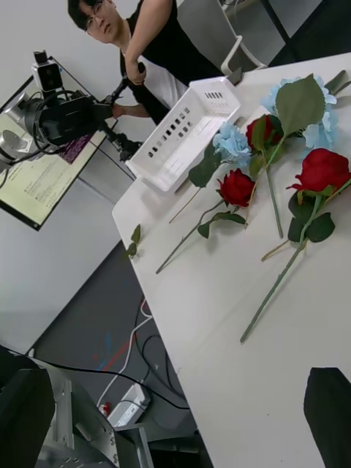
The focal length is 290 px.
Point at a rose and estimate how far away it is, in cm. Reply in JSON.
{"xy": [237, 187], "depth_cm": 57.0}
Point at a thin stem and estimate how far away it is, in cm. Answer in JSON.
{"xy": [164, 260], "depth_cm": 71.7}
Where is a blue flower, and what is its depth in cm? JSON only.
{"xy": [230, 142], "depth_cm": 59.8}
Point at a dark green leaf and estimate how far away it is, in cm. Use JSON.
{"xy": [303, 103], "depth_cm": 44.1}
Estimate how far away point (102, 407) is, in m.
1.721
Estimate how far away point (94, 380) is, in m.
1.956
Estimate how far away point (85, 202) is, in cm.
260.2
